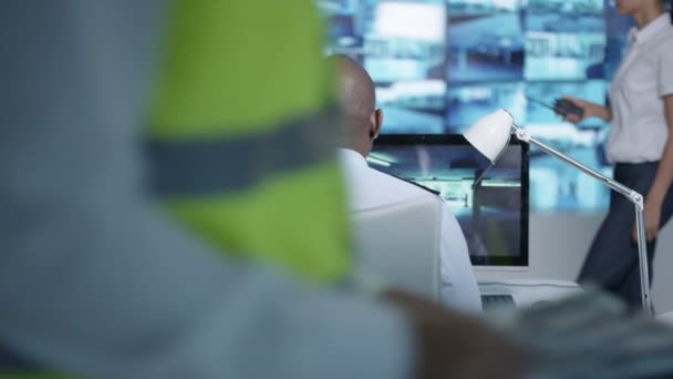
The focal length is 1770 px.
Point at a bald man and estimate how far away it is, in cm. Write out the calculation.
Position in the image: (393, 186)
Opposite edges: (329, 58), (475, 313)
Apparent size = √((475 − 329)² + (313 − 58)²) = 294 px
True size ≈ 73.4 cm
Depth = focal length × true size ÷ apparent size = 1770 × 73.4 ÷ 294 = 441.9 cm
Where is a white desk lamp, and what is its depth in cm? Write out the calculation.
Position in the image: (496, 144)
Opposite edges: (483, 118), (646, 248)
Apparent size = √((646 − 483)² + (248 − 118)²) = 208 px
True size ≈ 58.5 cm
Depth = focal length × true size ÷ apparent size = 1770 × 58.5 ÷ 208 = 497.8 cm
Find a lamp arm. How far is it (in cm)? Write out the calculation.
Position in the image: (624, 193)
Opposite edges: (516, 126), (651, 313)
Apparent size = √((651 − 516)² + (313 − 126)²) = 231 px
True size ≈ 64.5 cm
Depth = focal length × true size ÷ apparent size = 1770 × 64.5 ÷ 231 = 494.2 cm
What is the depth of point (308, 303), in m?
2.281
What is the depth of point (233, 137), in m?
2.313
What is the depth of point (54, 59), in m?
2.242
